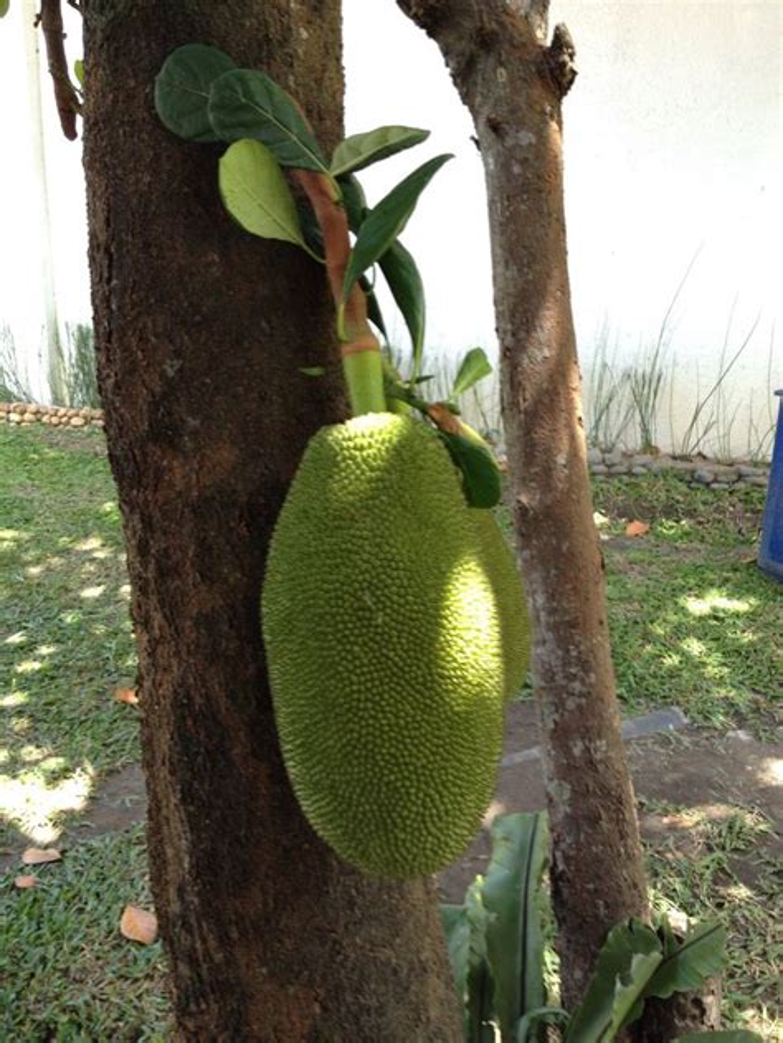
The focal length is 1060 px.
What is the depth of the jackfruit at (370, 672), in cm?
55.6
